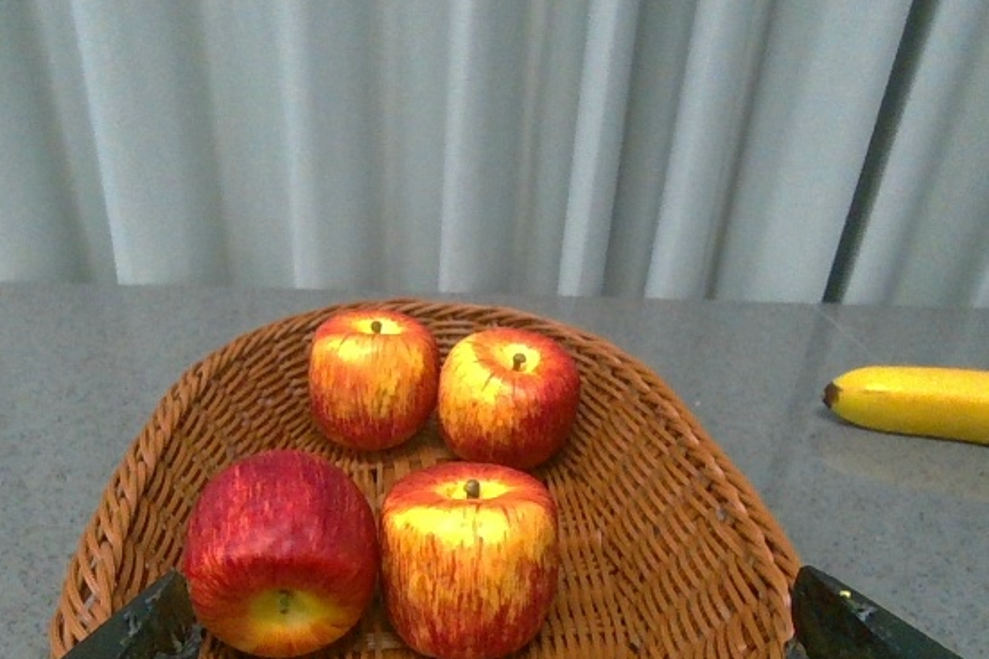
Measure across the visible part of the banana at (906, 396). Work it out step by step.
Real size ≈ 4.1 cm
Endpoints: (904, 433), (908, 367)
Size in pixels = √((908 − 904)² + (433 − 367)²) = 66 px
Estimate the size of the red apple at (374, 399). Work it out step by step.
Real size ≈ 7.6 cm
Endpoints: (374, 309), (374, 449)
Size in pixels = 449 − 309 = 140 px
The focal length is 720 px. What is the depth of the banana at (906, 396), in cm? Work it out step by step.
Depth = focal length × real size ÷ size in pixels = 720 × 4.1 ÷ 66 = 44.7 cm
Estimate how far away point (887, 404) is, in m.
0.434
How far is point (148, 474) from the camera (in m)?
0.282
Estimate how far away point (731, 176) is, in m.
0.625
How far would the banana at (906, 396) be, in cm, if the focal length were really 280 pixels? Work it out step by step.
Depth = focal length × real size ÷ size in pixels = 280 × 4.1 ÷ 66 = 17.4 cm
